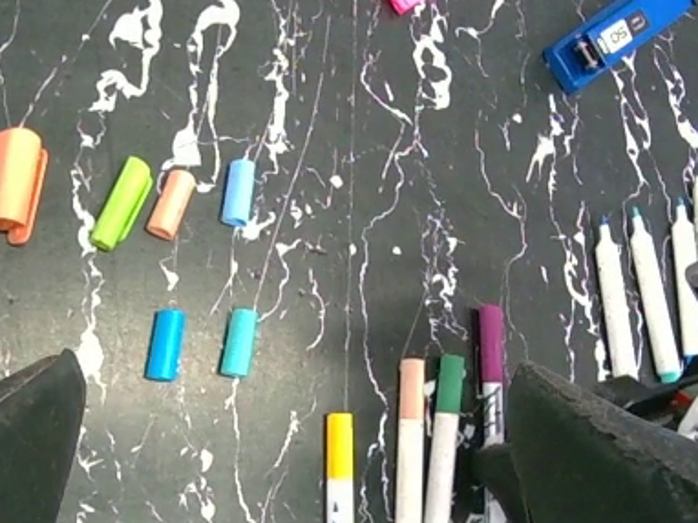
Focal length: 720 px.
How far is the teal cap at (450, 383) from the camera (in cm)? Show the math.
Actual size ≈ 2.9 cm
Endpoints: (447, 412), (453, 356)
Apparent size = √((453 - 447)² + (412 - 356)²) = 56 px
Distance = focal length · actual size / apparent size = 720 · 2.9 / 56 = 37.3 cm
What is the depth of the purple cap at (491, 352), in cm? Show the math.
Actual size ≈ 4.0 cm
Endpoints: (491, 306), (491, 381)
Apparent size = 381 - 306 = 75 px
Distance = focal length · actual size / apparent size = 720 · 4.0 / 75 = 38.4 cm
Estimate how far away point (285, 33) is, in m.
0.371
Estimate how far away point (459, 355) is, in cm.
38.6
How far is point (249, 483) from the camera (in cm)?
32.7
